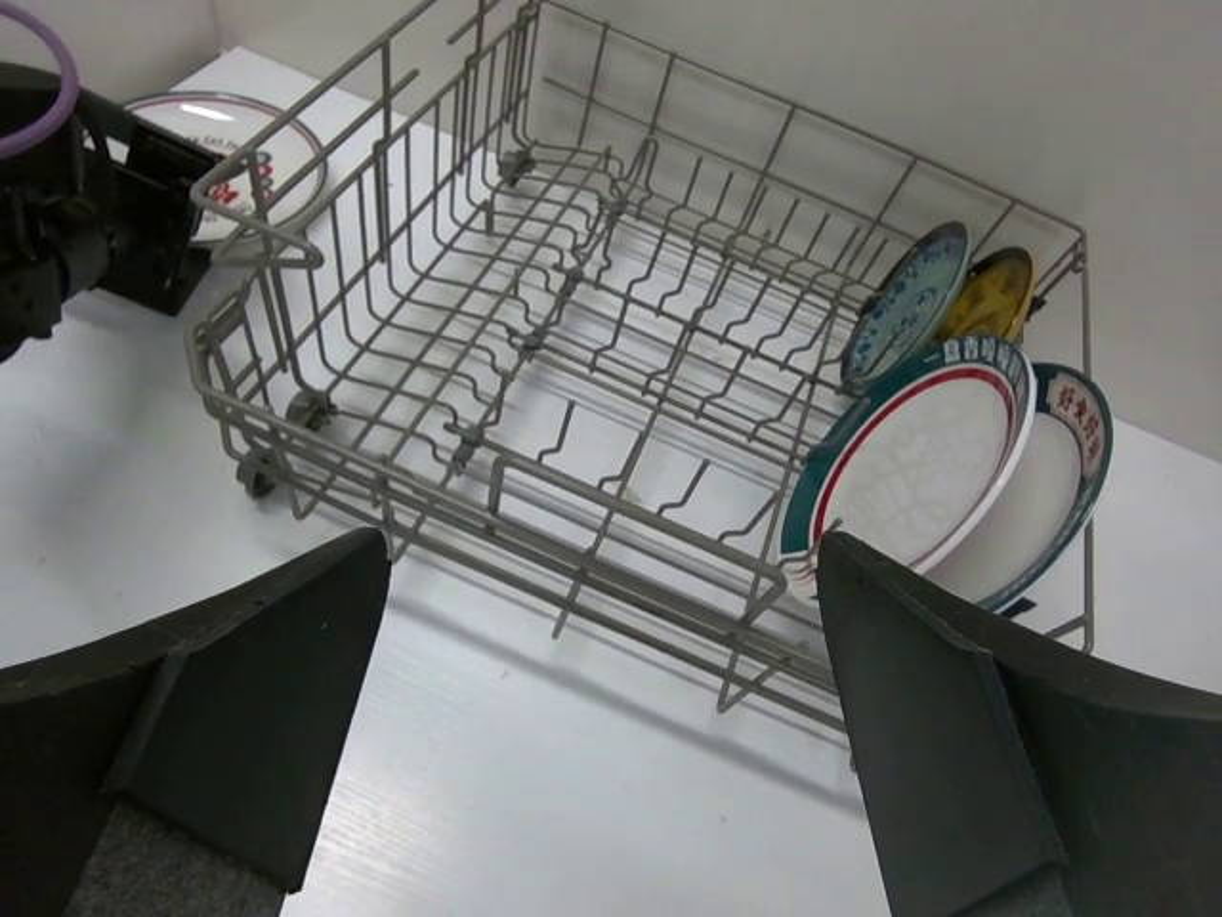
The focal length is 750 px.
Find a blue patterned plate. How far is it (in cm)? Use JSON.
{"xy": [902, 323], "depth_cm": 60.7}
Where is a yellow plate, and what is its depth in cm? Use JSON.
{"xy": [995, 300], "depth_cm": 57.9}
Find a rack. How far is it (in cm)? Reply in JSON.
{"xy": [545, 335], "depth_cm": 59.7}
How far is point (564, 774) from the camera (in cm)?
44.2
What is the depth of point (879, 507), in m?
0.468
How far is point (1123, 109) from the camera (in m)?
0.537
